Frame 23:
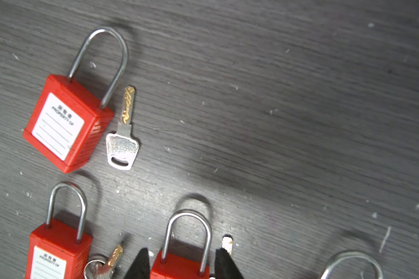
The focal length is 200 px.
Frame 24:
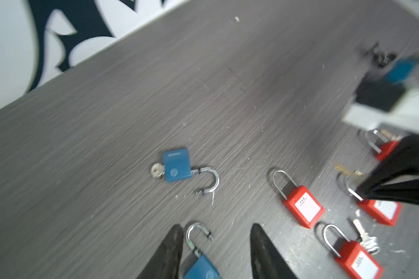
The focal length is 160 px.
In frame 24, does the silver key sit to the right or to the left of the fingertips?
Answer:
right
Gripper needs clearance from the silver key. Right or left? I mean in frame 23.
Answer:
right
